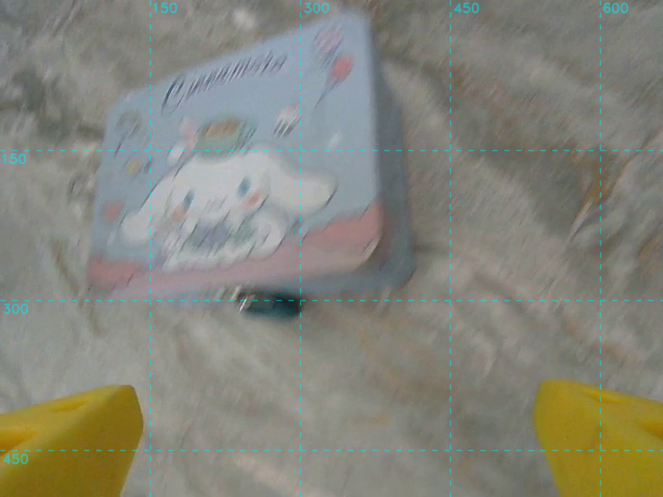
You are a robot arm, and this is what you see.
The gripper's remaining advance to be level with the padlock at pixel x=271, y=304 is 12.4 centimetres.
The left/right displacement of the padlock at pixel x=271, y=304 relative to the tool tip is 3.5 centimetres to the left.
